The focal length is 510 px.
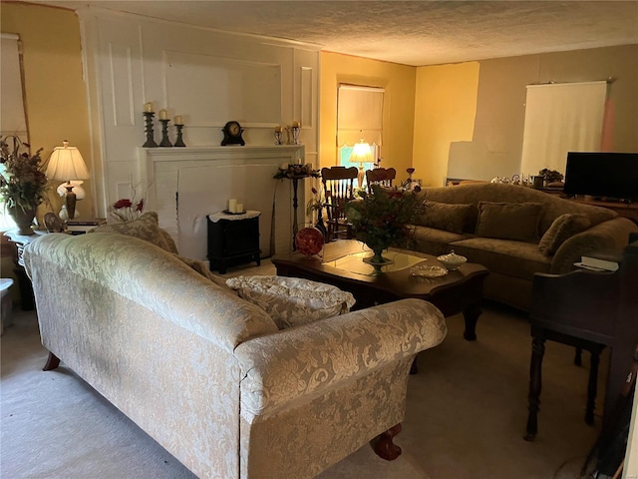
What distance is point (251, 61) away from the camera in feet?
17.6

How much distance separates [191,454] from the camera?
6.19ft

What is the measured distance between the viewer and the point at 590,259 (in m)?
2.31

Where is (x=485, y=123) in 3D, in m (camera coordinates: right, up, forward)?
(2.34, 1.63, 7.11)

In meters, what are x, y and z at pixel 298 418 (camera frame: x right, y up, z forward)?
(-0.07, -0.62, 1.75)

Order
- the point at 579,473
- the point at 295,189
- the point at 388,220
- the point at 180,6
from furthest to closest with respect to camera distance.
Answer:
the point at 295,189 > the point at 180,6 > the point at 388,220 > the point at 579,473

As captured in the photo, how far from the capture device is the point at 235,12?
14.0 feet

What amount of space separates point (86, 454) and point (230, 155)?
3.58m

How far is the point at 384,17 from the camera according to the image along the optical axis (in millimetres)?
4406

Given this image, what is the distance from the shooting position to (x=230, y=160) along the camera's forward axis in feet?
17.5

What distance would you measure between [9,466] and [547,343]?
320 centimetres

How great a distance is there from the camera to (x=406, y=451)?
2.30m

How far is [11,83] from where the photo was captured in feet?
12.8

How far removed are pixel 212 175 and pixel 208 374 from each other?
12.3 feet

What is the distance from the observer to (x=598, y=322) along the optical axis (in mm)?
2113

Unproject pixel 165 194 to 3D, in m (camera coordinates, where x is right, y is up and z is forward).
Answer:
(-1.46, 0.43, 4.83)

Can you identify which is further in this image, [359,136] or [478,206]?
[359,136]

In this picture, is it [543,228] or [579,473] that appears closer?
[579,473]

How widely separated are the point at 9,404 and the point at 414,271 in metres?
2.42

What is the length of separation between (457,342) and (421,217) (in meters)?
1.79

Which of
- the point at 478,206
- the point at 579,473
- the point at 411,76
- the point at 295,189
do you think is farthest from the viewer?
the point at 411,76

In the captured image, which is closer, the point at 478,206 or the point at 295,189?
the point at 478,206

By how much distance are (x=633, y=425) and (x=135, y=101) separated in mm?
4524
